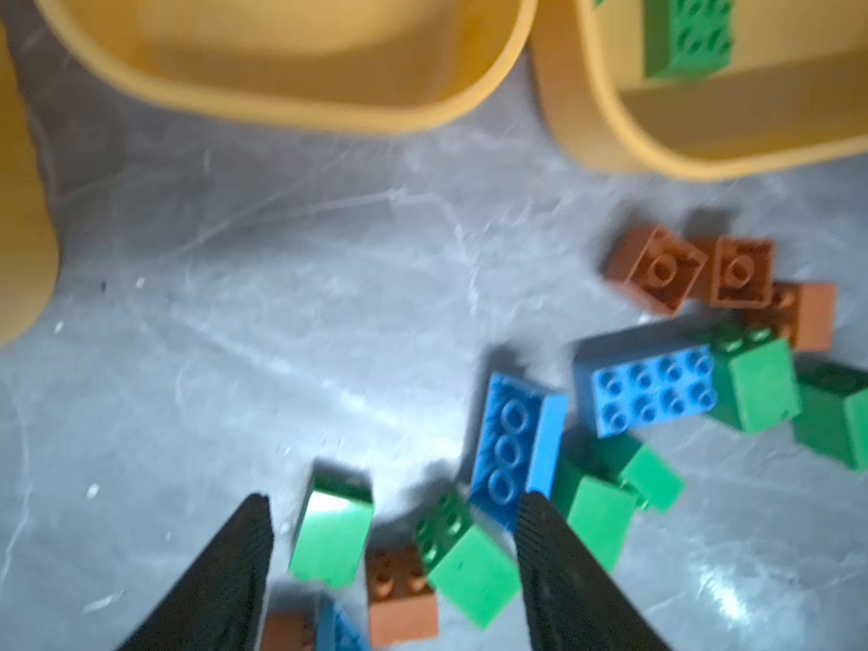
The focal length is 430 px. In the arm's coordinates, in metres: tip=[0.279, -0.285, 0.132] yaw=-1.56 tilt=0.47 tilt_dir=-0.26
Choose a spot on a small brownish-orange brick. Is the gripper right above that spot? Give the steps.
Small brownish-orange brick: at (799, 315)
Spot straight below the gripper: (362, 379)
Offset right in the image ≈ 0.211 m
Offset up in the image ≈ 0.030 m
Image right, in the arm's axes = (cos(yaw), sin(yaw)) = (cos(-1.56), sin(-1.56)) = (0.011, -1.000)
Image up, in the arm's axes = (-sin(yaw), cos(yaw)) = (1.000, 0.011)
Move = offset right × image right + offset up × image up = 0.211 × (0.011, -1.000) + 0.030 × (1.000, 0.011) = (0.032, -0.211) m
New position = tip + move = (0.279, -0.285) + (0.032, -0.211) = (0.311, -0.496) m
Length of the move = √(0.032² + (-0.211)²) = 0.213 m
Lined up (within 0.02 m)? 0.213 ≥ 0.02, so no
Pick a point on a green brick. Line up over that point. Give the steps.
Green brick: at (851, 424)
Spot straight below the gripper: (362, 379)
Offset right in the image ≈ 0.245 m
Offset up in the image ≈ -0.023 m
Image right, in the arm's axes = (cos(yaw), sin(yaw)) = (cos(-1.56), sin(-1.56)) = (0.011, -1.000)
Image up, in the arm's axes = (-sin(yaw), cos(yaw)) = (1.000, 0.011)
Move = offset right × image right + offset up × image up = 0.245 × (0.011, -1.000) + (-0.023) × (1.000, 0.011) = (-0.020, -0.245) m
New position = tip + move = (0.279, -0.285) + (-0.020, -0.245) = (0.259, -0.530) m
Length of the move = √((-0.020)² + (-0.245)²) = 0.246 m
Lined up before moving (within 0.02 m)? 0.246 ≥ 0.02, so no
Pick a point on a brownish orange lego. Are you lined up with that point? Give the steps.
Brownish orange lego: at (403, 611)
Spot straight below the gripper: (362, 379)
Offset right in the image ≈ 0.016 m
Offset up in the image ≈ -0.092 m
Image right, in the arm's axes = (cos(yaw), sin(yaw)) = (cos(-1.56), sin(-1.56)) = (0.011, -1.000)
Image up, in the arm's axes = (-sin(yaw), cos(yaw)) = (1.000, 0.011)
Move = offset right × image right + offset up × image up = 0.016 × (0.011, -1.000) + (-0.092) × (1.000, 0.011) = (-0.092, -0.017) m
New position = tip + move = (0.279, -0.285) + (-0.092, -0.017) = (0.187, -0.302) m
Length of the move = √((-0.092)² + (-0.017)²) = 0.094 m
Lined up (within 0.02 m)? 0.094 ≥ 0.02, so no
